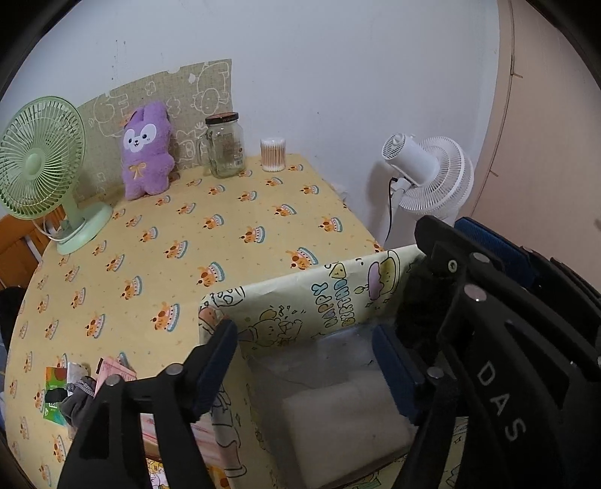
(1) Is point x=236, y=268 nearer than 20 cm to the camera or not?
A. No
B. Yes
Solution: A.
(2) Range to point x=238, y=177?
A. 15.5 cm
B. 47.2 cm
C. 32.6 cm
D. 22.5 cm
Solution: B.
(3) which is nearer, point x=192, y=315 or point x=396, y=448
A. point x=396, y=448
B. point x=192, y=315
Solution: A.
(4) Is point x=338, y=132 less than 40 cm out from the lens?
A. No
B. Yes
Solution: A.
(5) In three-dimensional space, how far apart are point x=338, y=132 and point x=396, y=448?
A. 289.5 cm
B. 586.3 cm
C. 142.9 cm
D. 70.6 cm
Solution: D.
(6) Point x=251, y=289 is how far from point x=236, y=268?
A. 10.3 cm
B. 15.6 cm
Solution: B.
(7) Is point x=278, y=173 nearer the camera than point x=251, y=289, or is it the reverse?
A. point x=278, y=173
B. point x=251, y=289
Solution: B.
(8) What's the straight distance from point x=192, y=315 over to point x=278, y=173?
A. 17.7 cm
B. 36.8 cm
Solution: B.
